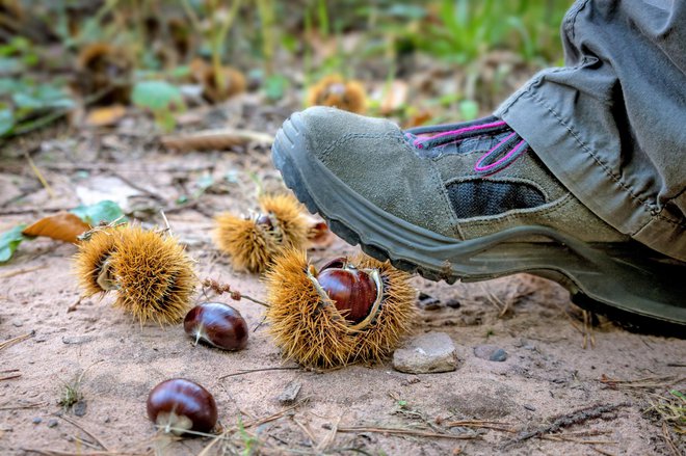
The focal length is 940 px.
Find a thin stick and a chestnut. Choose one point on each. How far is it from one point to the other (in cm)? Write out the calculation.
Thin stick: at (405, 432), depth ≈ 40.1 cm
Chestnut: at (182, 407), depth ≈ 38.6 cm
Difference in the image plane ≈ 9.4 cm
Depth difference = 40.1 - 38.6 = 1.5 cm
Total distance = sqrt(difference in the image plane^2 + depth difference^2) = sqrt(9.4^2 + 1.5^2) = 9.5 cm
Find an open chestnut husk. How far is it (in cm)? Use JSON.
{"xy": [337, 309], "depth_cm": 43.8}
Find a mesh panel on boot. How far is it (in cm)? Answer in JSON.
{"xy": [492, 197], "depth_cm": 48.2}
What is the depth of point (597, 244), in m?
0.489
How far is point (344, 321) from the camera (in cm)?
43.5
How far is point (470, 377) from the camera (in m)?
0.444
